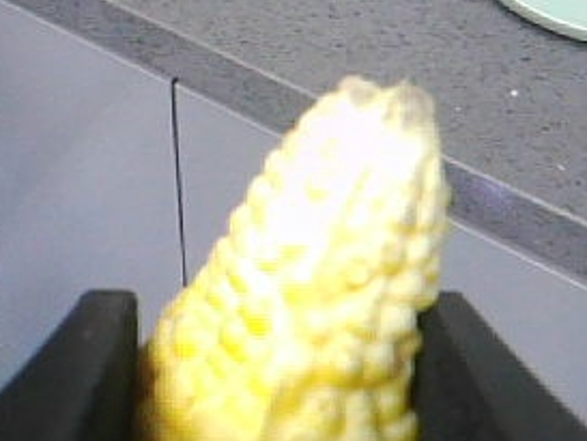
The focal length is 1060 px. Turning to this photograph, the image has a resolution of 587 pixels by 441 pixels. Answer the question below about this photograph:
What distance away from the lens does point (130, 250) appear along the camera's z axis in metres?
0.874

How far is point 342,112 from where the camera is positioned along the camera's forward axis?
119 mm

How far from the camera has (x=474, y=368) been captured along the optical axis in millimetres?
99

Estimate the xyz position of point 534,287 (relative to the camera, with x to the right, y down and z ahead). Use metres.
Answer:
(0.133, 0.036, 0.599)

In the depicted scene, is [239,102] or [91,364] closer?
[91,364]

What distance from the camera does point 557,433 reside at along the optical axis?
0.293 feet

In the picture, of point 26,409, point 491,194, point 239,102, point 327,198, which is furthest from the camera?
point 239,102

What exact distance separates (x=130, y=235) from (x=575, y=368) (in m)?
0.371

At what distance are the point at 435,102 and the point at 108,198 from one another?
0.339 metres

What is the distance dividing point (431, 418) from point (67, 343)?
0.037 m

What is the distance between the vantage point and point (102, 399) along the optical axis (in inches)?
3.91

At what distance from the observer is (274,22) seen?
59.4cm

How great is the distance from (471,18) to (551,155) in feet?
0.328

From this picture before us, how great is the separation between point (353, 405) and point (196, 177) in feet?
2.019

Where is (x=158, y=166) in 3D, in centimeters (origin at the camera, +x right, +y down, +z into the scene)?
(-9.4, -3.7, 73.6)

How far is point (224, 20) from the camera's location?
0.594 m

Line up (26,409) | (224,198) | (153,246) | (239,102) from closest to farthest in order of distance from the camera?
(26,409) → (239,102) → (224,198) → (153,246)

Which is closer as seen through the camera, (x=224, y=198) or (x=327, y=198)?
(x=327, y=198)

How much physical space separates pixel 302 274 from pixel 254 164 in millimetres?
546

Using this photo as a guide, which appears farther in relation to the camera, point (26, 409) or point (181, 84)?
point (181, 84)

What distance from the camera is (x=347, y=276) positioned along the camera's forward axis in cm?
11.0

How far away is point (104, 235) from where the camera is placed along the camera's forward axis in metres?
0.877

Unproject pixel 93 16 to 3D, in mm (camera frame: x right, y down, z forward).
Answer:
(-119, -121, 618)
